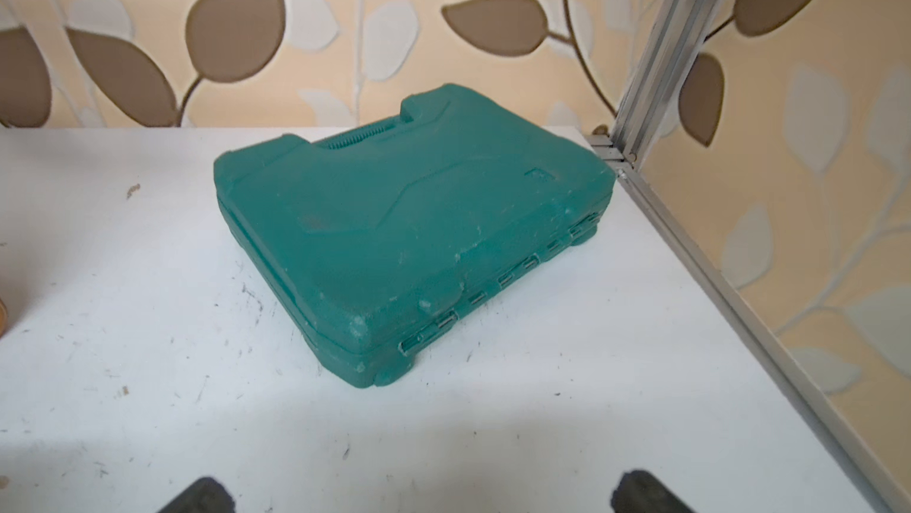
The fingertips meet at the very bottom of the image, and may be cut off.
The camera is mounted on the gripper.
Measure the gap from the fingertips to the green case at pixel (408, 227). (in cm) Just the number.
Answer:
16.0
